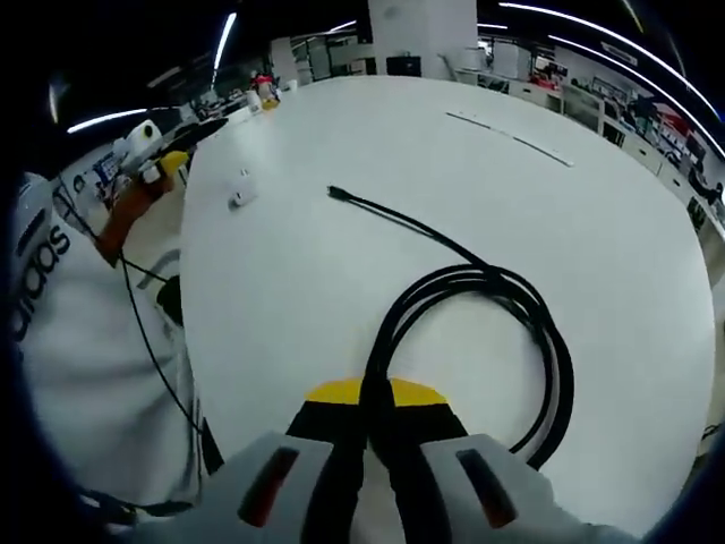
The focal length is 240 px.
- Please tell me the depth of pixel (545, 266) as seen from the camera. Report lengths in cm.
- 16.8 cm from the camera.
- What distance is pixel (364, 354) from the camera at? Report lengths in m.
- Close to 0.146 m.
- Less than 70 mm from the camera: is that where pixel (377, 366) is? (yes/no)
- no
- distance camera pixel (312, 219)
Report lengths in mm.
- Estimated at 234 mm.
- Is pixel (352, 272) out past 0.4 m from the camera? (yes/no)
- no
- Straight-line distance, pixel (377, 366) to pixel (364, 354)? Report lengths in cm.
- Close to 1.6 cm.
